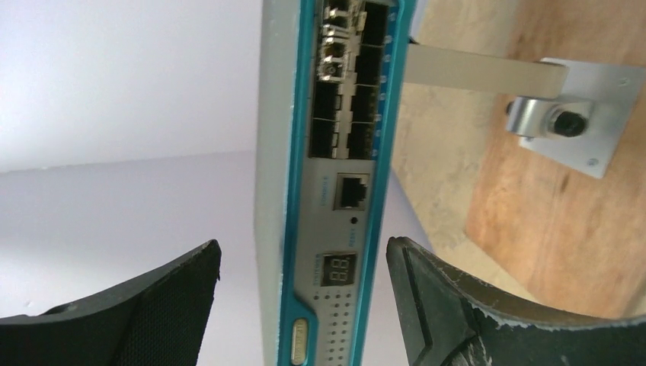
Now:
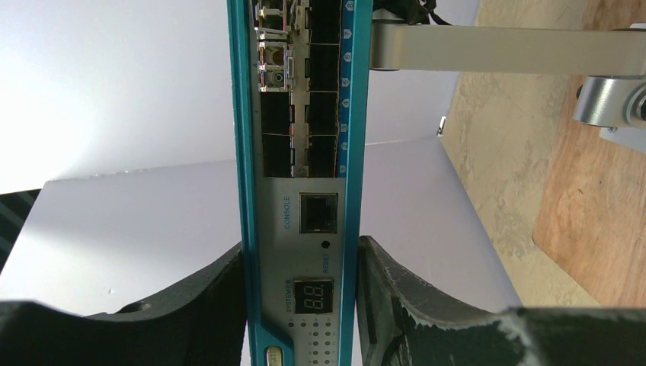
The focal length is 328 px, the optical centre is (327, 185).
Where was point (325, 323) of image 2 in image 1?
[346, 295]
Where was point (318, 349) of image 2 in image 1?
[338, 320]
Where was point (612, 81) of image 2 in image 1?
[534, 101]
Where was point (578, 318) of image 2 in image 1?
on the gripper
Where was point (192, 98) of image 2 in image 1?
[133, 91]
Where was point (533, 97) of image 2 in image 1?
[466, 109]
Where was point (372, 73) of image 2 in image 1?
hidden
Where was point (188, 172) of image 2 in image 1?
[123, 170]
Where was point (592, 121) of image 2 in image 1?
[520, 132]
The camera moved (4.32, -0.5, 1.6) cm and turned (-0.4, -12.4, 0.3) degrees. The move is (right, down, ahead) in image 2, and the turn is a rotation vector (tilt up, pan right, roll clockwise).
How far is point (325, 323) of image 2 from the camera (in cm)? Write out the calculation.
Match in image 1: (346, 295)
Lens distortion: small
With the camera's turn undone = (346, 295) rotated by (0.4, 12.4, -0.3) degrees = (420, 296)
Disparity in x = 420 − 325 = 95 px
Pixels from centre = 420 − 327 = 93 px
Depth = (focal length × move right − pixels from centre × move ahead) ÷ disparity = (328 × 4.32 − 93 × 1.6) ÷ 95 = (1416.96 − 148.8) ÷ 95 = 1268.16 ÷ 95 = 13.3 cm
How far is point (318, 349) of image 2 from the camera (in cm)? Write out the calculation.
Match in image 1: (338, 320)
Lens distortion: small
With the camera's turn undone = (338, 320) rotated by (0.4, 12.4, -0.3) degrees = (411, 321)
Disparity in x = 411 − 318 = 93 px
Pixels from centre = 411 − 327 = 84 px
Depth = (focal length × move right − pixels from centre × move ahead) ÷ disparity = (328 × 4.32 − 84 × 1.6) ÷ 93 = (1416.96 − 134.4) ÷ 93 = 1282.56 ÷ 93 = 13.8 cm
